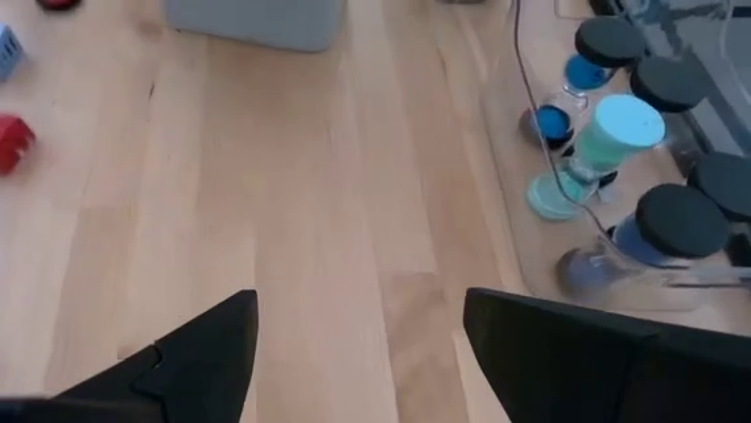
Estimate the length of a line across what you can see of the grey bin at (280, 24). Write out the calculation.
Real span ≈ 17.2 cm
Opposite edges: (170, 25), (338, 25)
Span in pixels = 338 - 170 = 168 px
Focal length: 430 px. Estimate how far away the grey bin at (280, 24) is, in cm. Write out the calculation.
Depth = focal length * real span / span in pixels = 430 * 17.2 / 168 = 44.0 cm
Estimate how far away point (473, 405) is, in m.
0.29
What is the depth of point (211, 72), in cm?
41.8
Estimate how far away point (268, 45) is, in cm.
43.6
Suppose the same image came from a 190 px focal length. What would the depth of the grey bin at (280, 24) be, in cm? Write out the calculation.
Depth = focal length * real span / span in pixels = 190 * 17.2 / 168 = 19.5 cm
